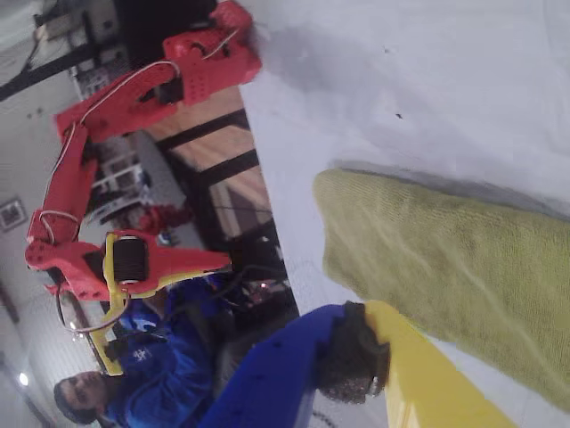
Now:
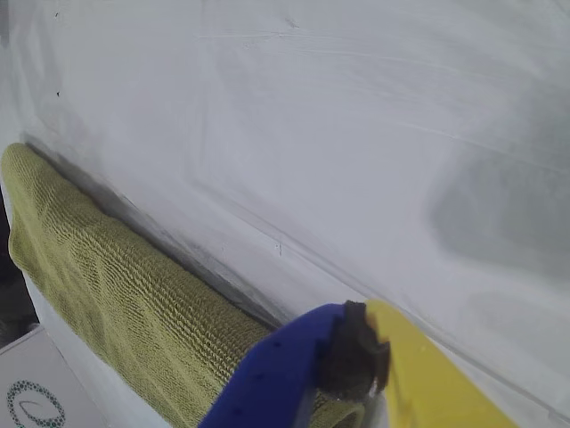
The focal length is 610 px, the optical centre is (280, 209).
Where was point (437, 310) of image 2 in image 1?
out of view
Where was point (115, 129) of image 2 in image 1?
[492, 129]
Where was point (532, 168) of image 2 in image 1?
out of view
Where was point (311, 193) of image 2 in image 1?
out of view
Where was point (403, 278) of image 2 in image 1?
out of view
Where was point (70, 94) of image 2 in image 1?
[421, 110]
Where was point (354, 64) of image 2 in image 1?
out of view
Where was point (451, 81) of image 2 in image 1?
out of view
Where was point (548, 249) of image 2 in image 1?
out of view
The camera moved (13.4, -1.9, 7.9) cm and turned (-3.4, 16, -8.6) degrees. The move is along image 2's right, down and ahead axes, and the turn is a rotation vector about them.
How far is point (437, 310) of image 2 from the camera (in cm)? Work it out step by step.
In image 1: out of view, so can't triangulate
Depth: about 18.1 cm
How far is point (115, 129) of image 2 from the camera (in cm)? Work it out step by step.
In image 1: (492, 129)
Lens distortion: too large to triangulate
Depth: about 33.6 cm
